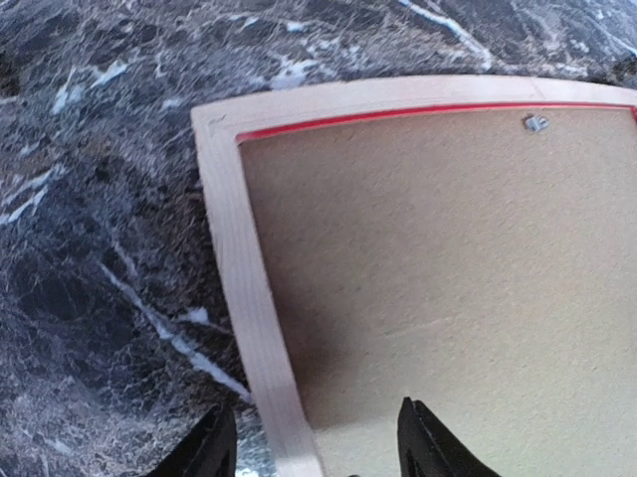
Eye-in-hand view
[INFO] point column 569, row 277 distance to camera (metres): 0.142
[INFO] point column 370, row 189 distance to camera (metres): 0.136
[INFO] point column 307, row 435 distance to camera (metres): 0.116
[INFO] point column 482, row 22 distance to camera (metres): 0.173
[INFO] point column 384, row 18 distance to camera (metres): 0.160
